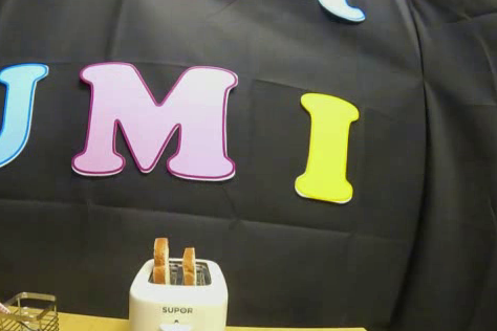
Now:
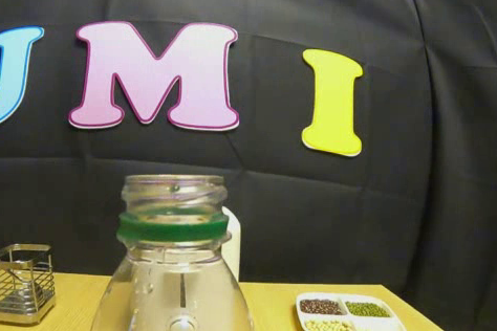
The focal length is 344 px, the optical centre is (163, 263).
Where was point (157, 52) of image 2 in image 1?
[159, 98]
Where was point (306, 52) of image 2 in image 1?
[304, 97]
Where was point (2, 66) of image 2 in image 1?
[7, 105]
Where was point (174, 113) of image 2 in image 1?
[173, 163]
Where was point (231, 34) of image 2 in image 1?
[231, 78]
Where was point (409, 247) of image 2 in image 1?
[394, 290]
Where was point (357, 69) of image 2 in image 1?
[353, 113]
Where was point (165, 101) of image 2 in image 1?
[164, 149]
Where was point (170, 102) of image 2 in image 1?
[169, 151]
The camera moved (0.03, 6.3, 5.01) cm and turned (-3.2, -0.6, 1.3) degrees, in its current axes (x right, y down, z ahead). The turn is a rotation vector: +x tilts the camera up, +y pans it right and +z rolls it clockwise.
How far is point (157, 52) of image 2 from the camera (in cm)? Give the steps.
In image 1: (159, 98)
Lens distortion: too large to triangulate
Depth by eye ≈ 59.4 cm
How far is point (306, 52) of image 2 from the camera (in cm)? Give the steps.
In image 1: (304, 97)
Lens distortion: too large to triangulate
Depth by eye ≈ 59.0 cm
